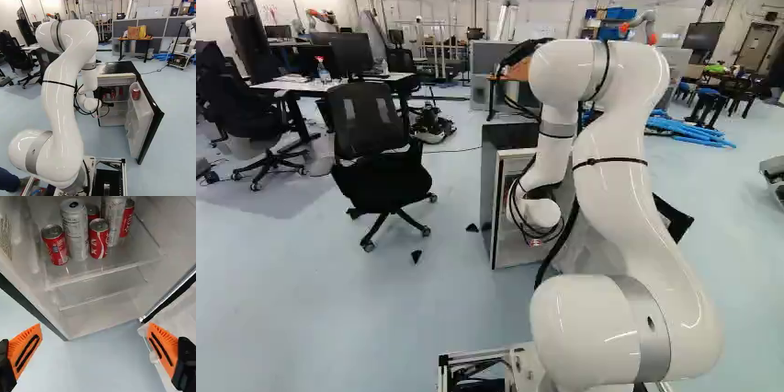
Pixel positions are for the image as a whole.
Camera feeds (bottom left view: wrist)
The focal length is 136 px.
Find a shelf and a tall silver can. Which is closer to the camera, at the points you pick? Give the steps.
Shelf: at (100, 272), depth ~ 41.1 cm
Tall silver can: at (75, 229), depth ~ 32.8 cm
Comparison: 32.8 < 41.1
Answer: tall silver can
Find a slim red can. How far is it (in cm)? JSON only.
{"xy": [127, 217], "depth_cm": 41.7}
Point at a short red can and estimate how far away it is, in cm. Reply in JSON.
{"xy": [55, 246], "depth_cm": 35.5}
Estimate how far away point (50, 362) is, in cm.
62.6
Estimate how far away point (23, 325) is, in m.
0.706
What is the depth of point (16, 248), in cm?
23.7
